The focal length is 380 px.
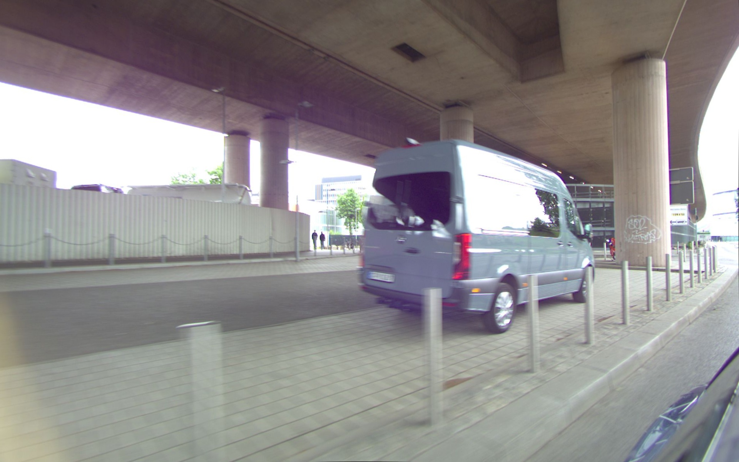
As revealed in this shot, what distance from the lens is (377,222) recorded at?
6041 millimetres

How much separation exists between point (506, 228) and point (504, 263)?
48 centimetres

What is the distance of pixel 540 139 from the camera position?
3142 cm

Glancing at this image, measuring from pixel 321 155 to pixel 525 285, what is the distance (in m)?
32.1

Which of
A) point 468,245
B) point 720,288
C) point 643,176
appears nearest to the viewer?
point 468,245

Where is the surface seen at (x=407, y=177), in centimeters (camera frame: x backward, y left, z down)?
(-542, -61, -67)

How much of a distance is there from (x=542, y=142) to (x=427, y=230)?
3134cm

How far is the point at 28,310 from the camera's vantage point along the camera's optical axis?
6027 mm

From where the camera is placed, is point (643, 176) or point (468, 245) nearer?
point (468, 245)

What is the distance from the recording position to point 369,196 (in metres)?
5.97

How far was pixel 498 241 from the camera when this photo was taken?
5293mm

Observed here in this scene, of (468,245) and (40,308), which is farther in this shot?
(40,308)

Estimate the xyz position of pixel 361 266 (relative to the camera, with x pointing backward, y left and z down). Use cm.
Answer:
(-604, 5, 62)

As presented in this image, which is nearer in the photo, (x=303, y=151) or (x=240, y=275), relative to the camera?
(x=240, y=275)

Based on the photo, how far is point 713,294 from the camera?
824 cm

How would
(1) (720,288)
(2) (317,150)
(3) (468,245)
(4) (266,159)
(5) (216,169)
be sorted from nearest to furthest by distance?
(3) (468,245) < (1) (720,288) < (4) (266,159) < (2) (317,150) < (5) (216,169)

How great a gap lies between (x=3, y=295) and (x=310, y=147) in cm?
2778

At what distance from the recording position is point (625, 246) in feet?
54.8

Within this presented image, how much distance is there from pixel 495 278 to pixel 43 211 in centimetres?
1552

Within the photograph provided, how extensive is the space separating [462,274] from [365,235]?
66.9 inches

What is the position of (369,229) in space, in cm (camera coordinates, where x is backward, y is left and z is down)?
(-592, -7, 5)

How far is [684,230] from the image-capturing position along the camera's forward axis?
6646 cm

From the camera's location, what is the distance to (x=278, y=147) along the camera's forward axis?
24.9 metres
